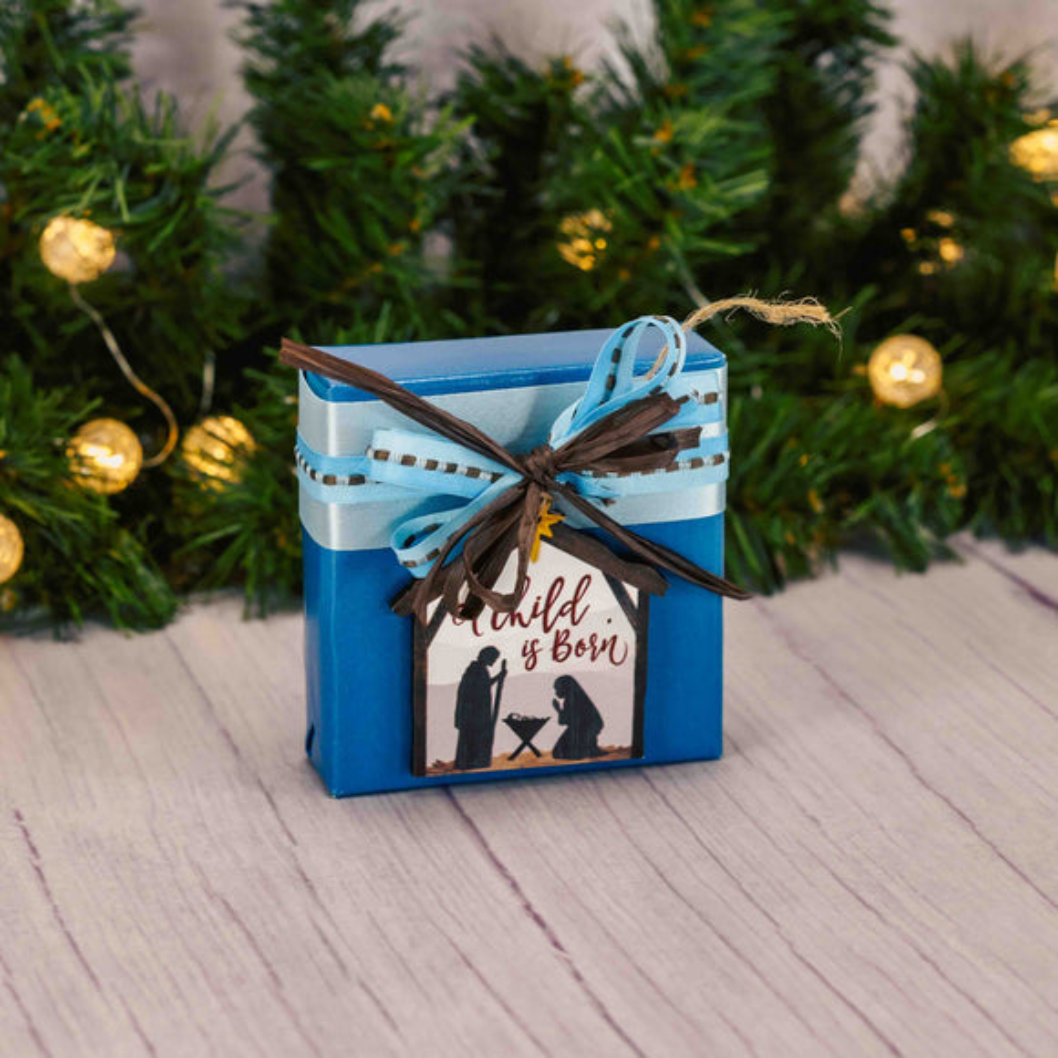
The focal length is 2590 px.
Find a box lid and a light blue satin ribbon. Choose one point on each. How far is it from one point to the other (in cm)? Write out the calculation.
Box lid: at (495, 362), depth ≈ 65.3 cm
Light blue satin ribbon: at (491, 480), depth ≈ 65.0 cm
Offset across the image ≈ 3.0 cm
Depth offset = 65.3 - 65.0 = 0.3 cm
Distance = √(offset across the image² + depth offset²) = √(3.0² + 0.3²) = 3.0 cm
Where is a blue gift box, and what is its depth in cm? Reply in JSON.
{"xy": [393, 644], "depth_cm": 66.1}
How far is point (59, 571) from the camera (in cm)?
76.7
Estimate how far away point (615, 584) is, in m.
0.669
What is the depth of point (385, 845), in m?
0.659
